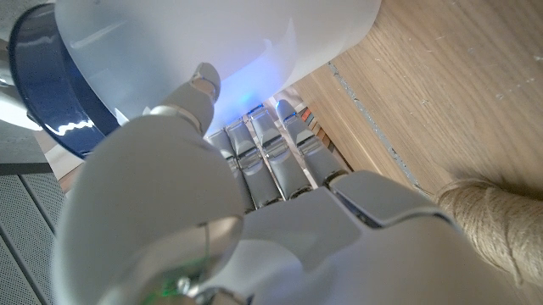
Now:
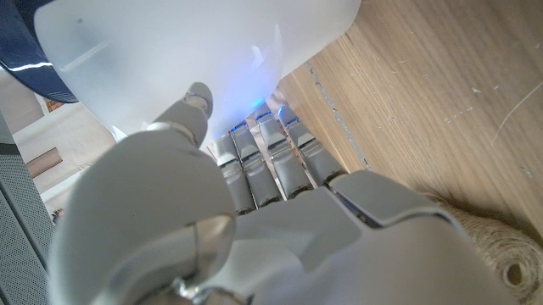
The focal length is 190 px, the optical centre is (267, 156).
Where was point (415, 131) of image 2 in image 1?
[456, 113]
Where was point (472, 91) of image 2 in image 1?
[533, 60]
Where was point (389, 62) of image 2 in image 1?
[424, 40]
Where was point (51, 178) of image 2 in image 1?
hidden
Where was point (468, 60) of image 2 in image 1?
[529, 24]
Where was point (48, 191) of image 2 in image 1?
hidden
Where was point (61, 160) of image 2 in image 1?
hidden
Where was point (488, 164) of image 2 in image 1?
out of view
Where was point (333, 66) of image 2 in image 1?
[355, 53]
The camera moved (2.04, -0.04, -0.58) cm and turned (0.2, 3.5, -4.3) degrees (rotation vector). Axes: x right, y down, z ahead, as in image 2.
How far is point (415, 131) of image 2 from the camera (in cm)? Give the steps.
Match in image 1: (456, 113)
Lens distortion: small
Without the rotation = (456, 113) rotated by (-0.2, -3.5, 4.3) degrees = (437, 129)
Parallax in x = 437 - 415 = 22 px
Pixels from centre = 437 - 267 = 170 px
Depth = (focal length * move right - pixels from centre * move ahead) / parallax = (190 * 2.04 - 170 * (-0.58)) / 22 = (387.6 - (-98.6)) / 22 = 486.2 / 22 = 22.1 cm
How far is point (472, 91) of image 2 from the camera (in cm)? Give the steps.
Match in image 1: (533, 60)
Lens distortion: small, but non-square pixels can throw off triangulation
Depth ≈ 15.4 cm
